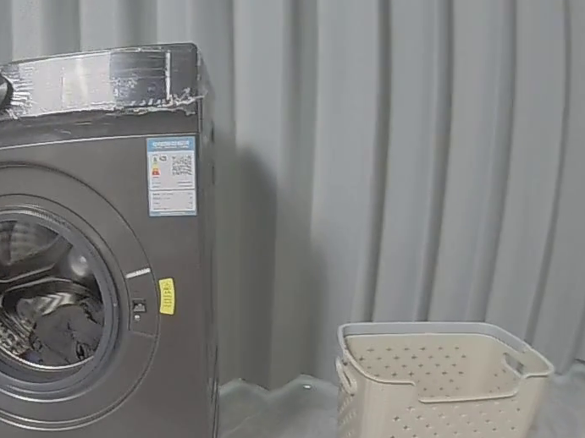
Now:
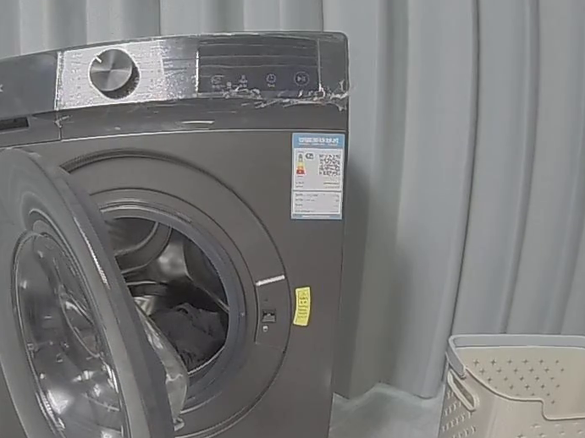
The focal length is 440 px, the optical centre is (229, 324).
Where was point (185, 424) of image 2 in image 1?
[68, 411]
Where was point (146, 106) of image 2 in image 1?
[20, 122]
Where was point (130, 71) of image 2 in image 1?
[6, 91]
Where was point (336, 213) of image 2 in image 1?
[191, 209]
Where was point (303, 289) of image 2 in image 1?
[167, 280]
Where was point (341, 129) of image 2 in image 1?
[192, 132]
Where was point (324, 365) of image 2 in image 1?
[197, 353]
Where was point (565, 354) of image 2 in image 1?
[466, 341]
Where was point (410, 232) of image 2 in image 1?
[322, 227]
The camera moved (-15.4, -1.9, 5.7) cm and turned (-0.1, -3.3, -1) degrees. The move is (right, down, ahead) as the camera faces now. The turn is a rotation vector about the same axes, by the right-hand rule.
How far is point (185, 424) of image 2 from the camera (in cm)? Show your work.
In image 1: (68, 411)
Lens distortion: too large to triangulate
Depth by eye ≈ 69.2 cm
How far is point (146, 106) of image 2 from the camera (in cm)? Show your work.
In image 1: (20, 122)
Lens distortion: too large to triangulate
Depth by eye ≈ 51.4 cm
